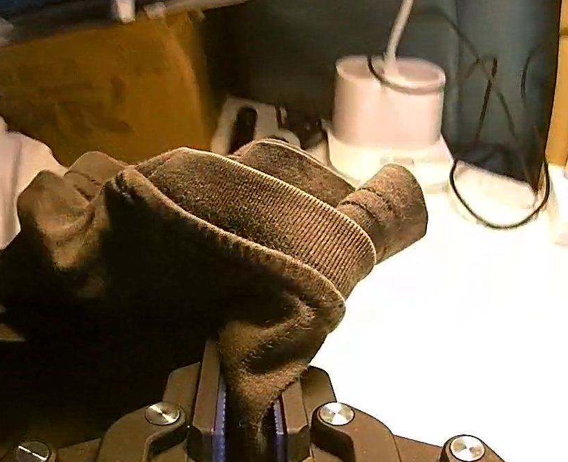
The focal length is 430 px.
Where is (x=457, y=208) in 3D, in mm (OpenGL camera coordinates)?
(126, 16, -293)

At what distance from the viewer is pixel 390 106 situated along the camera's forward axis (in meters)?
0.311

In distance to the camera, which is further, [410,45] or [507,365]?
[410,45]

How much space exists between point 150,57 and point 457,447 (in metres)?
0.292

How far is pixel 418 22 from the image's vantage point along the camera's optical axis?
0.951 feet

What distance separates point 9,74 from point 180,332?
0.295m

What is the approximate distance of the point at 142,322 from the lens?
12.0 cm

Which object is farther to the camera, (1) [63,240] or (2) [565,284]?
(2) [565,284]

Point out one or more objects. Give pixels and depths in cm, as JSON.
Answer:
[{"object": "ribbed cuff", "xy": [271, 210], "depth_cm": 10.0}, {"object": "white table cover", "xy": [527, 355], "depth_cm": 19.6}]

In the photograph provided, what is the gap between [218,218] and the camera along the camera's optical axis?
10.0 cm

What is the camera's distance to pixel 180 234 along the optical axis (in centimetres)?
10.1

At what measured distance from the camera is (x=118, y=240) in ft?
0.366

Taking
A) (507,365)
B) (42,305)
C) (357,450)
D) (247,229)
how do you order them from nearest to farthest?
(357,450) < (247,229) < (42,305) < (507,365)

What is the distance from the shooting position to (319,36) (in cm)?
33.6

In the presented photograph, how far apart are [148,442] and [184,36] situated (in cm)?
27.6

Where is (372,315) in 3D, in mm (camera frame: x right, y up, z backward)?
(48, -45, -225)

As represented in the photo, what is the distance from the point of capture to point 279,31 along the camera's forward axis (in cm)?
34.9

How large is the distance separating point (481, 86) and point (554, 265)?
0.501ft
